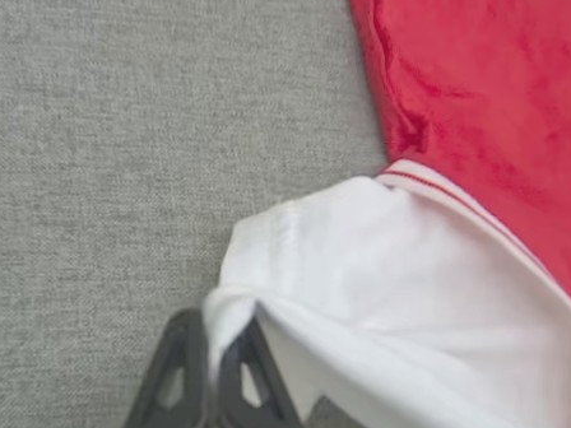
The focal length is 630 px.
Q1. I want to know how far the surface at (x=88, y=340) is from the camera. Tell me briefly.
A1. The surface at (x=88, y=340) is at a depth of 15 centimetres.

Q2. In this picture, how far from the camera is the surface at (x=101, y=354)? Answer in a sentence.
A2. Along the camera's viewing axis, the surface at (x=101, y=354) is 15 centimetres out.

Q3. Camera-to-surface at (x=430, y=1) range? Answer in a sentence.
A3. Along the camera's viewing axis, the surface at (x=430, y=1) is 23 centimetres out.

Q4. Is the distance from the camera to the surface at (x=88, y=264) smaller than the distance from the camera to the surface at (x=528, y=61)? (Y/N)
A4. Y.

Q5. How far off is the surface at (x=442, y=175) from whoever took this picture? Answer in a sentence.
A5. The distance between the lens and the surface at (x=442, y=175) is 20 centimetres.

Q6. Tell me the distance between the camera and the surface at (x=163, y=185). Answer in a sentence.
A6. The distance from the camera to the surface at (x=163, y=185) comes out to 17 centimetres.

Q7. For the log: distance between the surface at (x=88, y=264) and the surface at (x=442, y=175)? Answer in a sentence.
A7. The straight-line distance between the surface at (x=88, y=264) and the surface at (x=442, y=175) is 11 centimetres.

